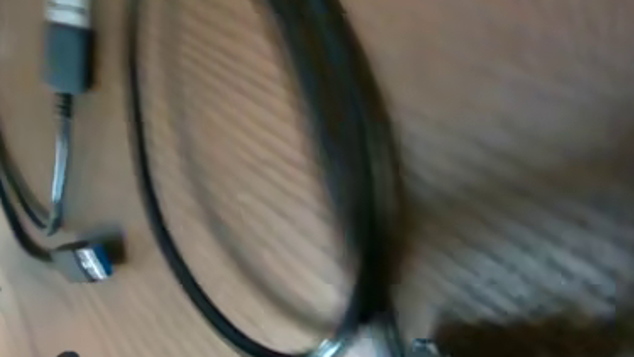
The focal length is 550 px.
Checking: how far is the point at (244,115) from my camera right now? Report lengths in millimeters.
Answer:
124 millimeters
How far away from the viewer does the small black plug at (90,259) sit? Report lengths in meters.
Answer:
0.174 meters
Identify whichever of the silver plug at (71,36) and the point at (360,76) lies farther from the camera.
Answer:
the silver plug at (71,36)
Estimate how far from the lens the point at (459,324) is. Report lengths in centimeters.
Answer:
9.2 centimeters
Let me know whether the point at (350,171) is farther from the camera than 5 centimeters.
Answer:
yes
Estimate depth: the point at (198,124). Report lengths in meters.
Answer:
0.136 meters
